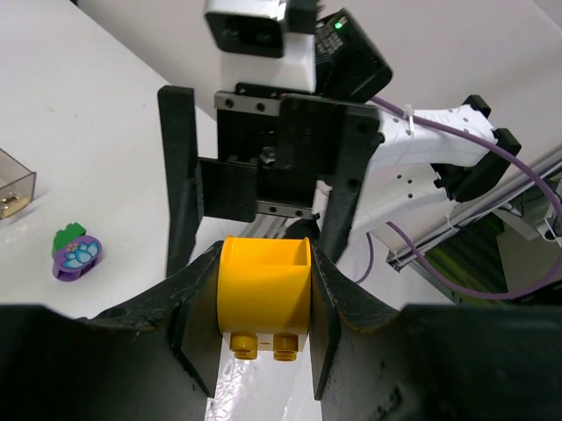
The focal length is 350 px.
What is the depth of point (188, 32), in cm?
78.9
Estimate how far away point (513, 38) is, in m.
0.561
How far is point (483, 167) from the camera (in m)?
0.435
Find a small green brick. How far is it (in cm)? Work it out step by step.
Location: (75, 230)
Endpoints: (52, 246), (81, 225)
Size in the image = √((81 - 52)² + (246 - 225)²) = 36 px
Real size ≈ 4.5 cm
Distance from the camera = focal length · real size / size in the image = 350 · 4.5 / 36 = 43.8 cm
